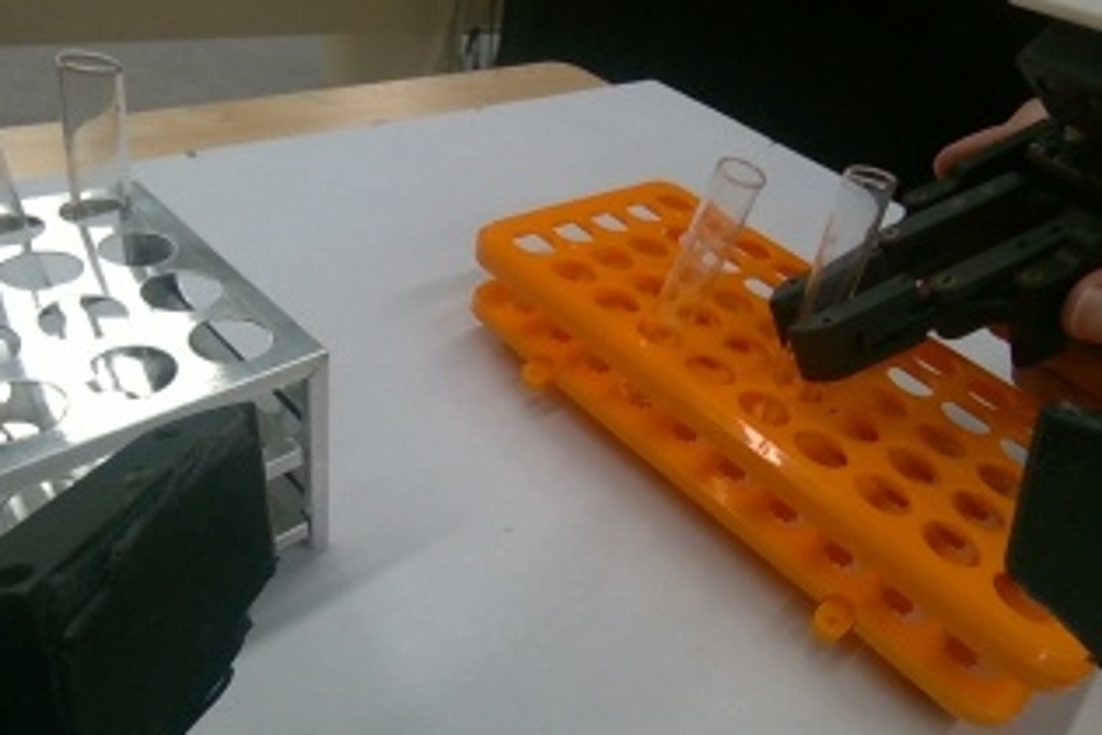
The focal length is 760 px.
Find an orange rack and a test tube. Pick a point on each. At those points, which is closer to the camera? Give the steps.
Orange rack: pixel (855, 474), depth ≈ 23.0 cm
Test tube: pixel (92, 96), depth ≈ 19.3 cm
Comparison: 19.3 < 23.0
Answer: test tube
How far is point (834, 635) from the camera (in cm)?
22.7
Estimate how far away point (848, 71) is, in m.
1.12
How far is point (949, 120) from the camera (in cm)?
103.5
